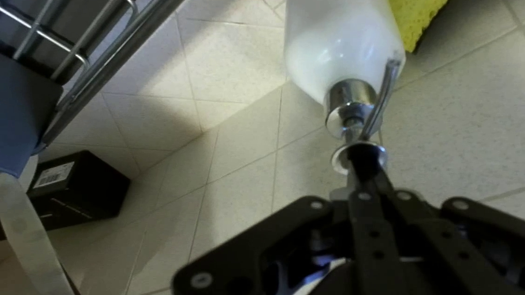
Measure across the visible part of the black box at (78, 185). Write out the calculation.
Actual size ≈ 10.9 cm
Opposite edges: (72, 153), (85, 222)
Size in pixels = √((85 − 72)² + (222 − 153)²) = 70 px
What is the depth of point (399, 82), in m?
0.272
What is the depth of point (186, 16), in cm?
32.3
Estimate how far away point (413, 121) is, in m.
0.244
